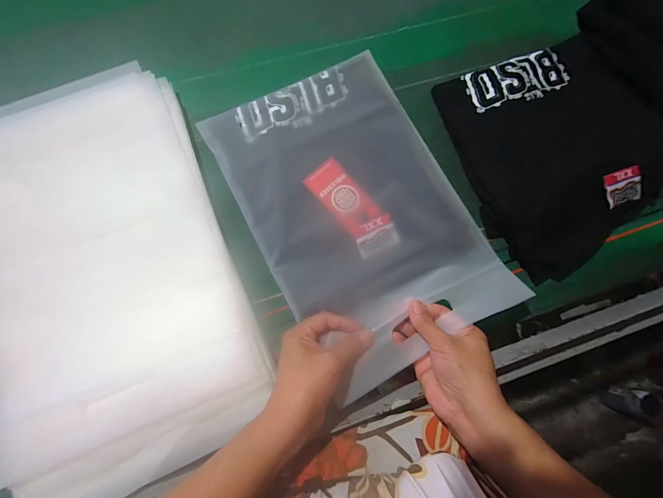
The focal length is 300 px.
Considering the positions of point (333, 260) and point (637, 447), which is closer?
point (333, 260)

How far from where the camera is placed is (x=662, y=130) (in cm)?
36.7

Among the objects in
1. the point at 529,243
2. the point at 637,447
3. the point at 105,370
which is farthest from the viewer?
the point at 637,447

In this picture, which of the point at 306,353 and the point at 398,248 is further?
the point at 398,248

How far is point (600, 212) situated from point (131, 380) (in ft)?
1.78

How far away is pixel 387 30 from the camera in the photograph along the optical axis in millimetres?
421

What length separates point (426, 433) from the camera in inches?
12.12

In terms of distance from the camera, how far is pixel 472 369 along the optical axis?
0.863 ft

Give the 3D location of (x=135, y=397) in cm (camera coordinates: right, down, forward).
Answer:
(-19.4, 14.7, 29.4)

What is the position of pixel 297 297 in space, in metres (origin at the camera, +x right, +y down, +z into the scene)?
(-0.037, 0.053, 0.328)

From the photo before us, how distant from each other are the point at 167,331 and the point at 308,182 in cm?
22.4

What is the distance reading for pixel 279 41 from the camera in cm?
41.6

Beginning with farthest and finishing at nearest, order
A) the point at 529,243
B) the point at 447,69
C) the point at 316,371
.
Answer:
the point at 447,69 → the point at 529,243 → the point at 316,371

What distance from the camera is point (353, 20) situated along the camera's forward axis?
423mm

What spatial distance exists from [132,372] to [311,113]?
350mm

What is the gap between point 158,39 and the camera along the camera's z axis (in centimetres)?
39.8

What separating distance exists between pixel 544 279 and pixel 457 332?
0.517 ft

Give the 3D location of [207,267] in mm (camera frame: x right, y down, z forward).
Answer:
(-140, 21, 336)

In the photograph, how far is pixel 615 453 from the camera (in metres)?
1.09

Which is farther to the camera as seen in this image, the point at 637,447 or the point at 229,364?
the point at 637,447

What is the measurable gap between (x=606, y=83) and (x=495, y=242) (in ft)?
0.84

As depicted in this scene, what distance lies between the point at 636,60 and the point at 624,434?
152.1 cm

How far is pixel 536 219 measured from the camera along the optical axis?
0.34 m
